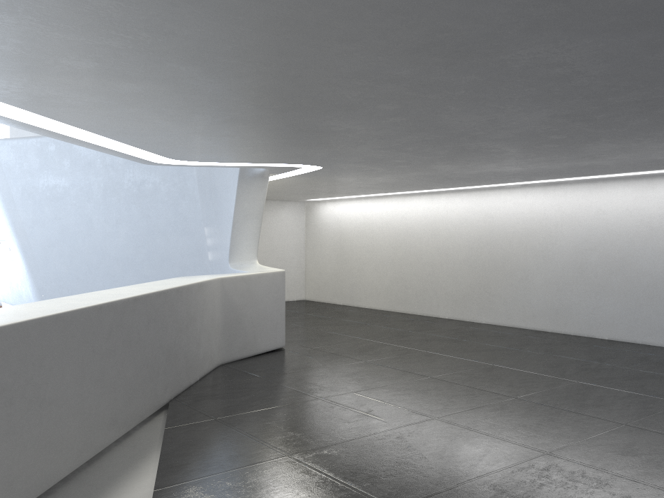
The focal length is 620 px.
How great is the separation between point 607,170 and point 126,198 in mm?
13275

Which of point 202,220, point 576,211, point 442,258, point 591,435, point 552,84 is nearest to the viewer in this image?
point 552,84

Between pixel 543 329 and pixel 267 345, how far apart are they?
7544mm

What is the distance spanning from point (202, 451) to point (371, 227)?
14855 mm

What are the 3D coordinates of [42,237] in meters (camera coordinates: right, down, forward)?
(-9.41, -0.39, 20.31)

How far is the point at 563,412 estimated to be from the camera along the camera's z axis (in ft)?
28.2

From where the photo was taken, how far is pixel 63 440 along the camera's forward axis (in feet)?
20.7

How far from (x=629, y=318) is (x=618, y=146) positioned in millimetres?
6171

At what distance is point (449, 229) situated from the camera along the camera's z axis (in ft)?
61.0

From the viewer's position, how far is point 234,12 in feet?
12.9

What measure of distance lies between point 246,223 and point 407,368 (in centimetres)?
556

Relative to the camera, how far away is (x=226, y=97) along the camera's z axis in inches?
244

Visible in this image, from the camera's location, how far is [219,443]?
24.0 ft

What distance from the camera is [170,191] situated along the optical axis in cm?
1790

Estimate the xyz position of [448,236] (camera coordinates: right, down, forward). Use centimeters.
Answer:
(352, -38, 1865)

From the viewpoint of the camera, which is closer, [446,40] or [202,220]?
[446,40]

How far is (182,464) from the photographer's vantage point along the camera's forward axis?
21.9ft

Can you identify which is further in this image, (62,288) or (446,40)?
(62,288)

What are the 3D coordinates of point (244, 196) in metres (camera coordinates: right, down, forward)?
(-2.02, -1.21, 14.33)

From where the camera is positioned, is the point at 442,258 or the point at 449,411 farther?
the point at 442,258

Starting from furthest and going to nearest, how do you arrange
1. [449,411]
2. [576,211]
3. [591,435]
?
[576,211], [449,411], [591,435]

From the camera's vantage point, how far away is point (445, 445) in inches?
284

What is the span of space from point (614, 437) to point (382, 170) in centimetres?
725
